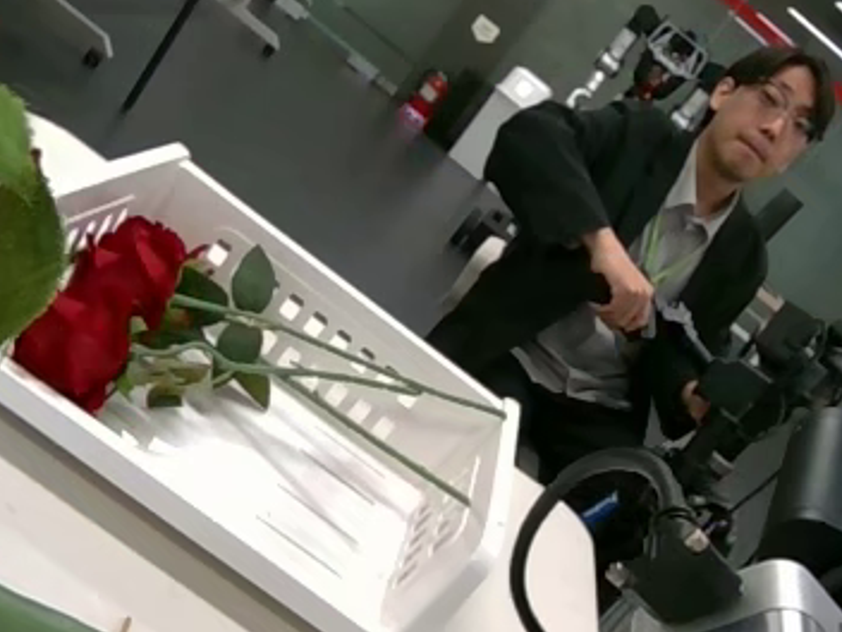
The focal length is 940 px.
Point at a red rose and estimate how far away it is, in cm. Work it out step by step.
Location: (84, 355)
Edges: (50, 386), (106, 305)
Apparent size = sqrt((106 - 50)^2 + (386 - 305)^2) = 98 px
Real size: about 5.9 cm
Depth = focal length * real size / apparent size = 940 * 5.9 / 98 = 56.6 cm
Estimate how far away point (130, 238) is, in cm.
65.5
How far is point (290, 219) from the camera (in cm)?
333.9
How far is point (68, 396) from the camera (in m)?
0.57
